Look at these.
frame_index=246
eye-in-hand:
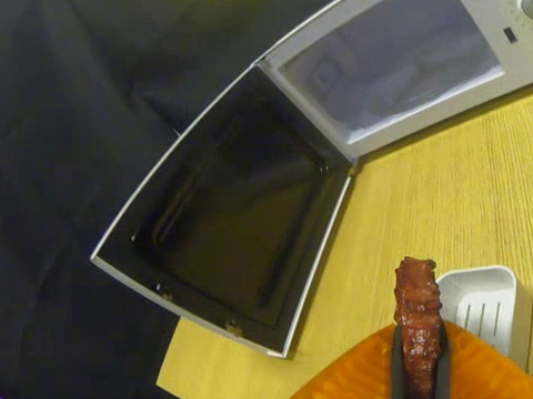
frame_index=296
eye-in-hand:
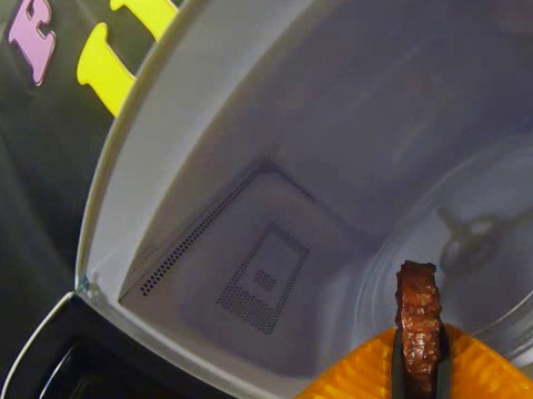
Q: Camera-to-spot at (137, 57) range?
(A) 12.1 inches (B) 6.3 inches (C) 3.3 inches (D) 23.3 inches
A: D
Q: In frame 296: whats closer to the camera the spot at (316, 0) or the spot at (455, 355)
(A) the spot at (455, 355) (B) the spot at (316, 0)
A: B
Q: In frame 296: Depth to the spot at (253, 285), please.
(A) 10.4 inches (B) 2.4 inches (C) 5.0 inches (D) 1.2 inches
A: A
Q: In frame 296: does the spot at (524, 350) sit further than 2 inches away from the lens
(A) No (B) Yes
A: B
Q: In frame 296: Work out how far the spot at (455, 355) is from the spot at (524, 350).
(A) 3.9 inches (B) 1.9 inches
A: B
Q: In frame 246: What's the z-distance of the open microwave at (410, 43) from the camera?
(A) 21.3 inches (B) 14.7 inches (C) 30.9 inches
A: B
